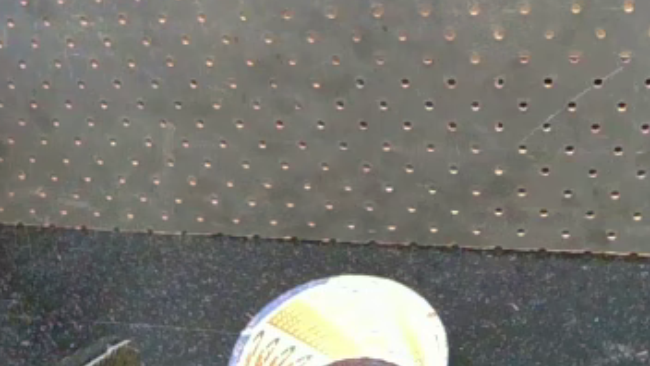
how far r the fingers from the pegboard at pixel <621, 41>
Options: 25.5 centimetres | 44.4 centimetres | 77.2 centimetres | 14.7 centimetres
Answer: 25.5 centimetres
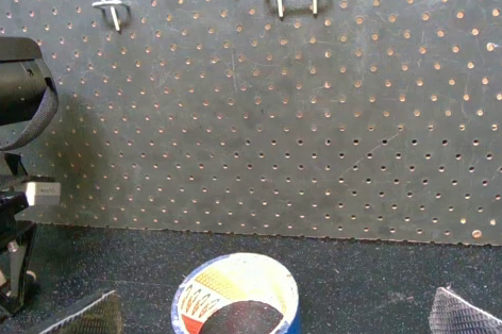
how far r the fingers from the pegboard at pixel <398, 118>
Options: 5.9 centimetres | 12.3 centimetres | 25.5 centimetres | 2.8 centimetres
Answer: 25.5 centimetres
